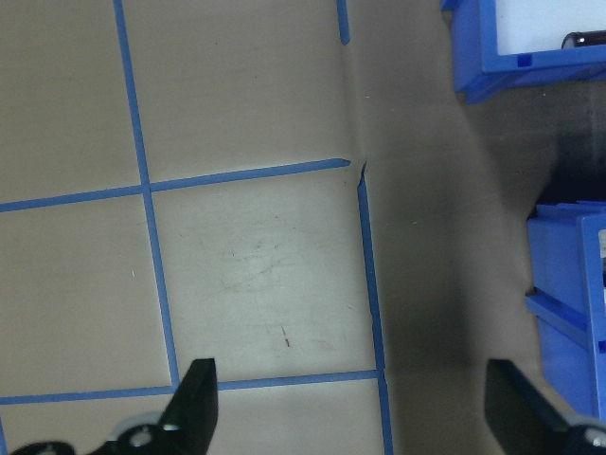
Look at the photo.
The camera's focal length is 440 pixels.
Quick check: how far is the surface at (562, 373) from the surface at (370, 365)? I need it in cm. around 18.8 centimeters
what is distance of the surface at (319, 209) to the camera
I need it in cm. around 47.7 centimeters
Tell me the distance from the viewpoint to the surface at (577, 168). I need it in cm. around 44.4 centimeters
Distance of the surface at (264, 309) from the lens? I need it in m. around 0.495 meters
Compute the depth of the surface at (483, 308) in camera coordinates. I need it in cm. around 46.8 centimeters
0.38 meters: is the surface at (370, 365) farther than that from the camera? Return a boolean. true
